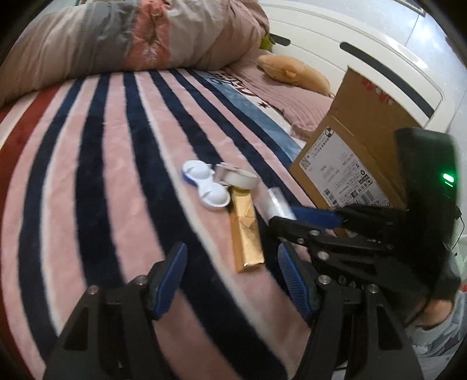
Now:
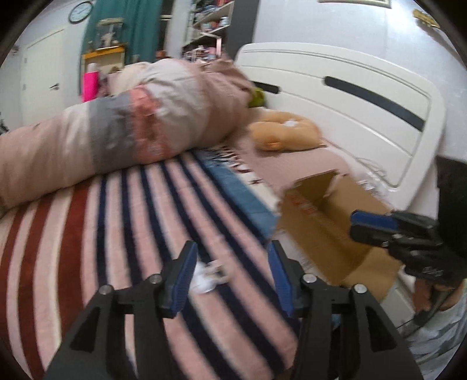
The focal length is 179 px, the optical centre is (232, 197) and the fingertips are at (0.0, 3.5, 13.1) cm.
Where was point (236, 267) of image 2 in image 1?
[255, 178]
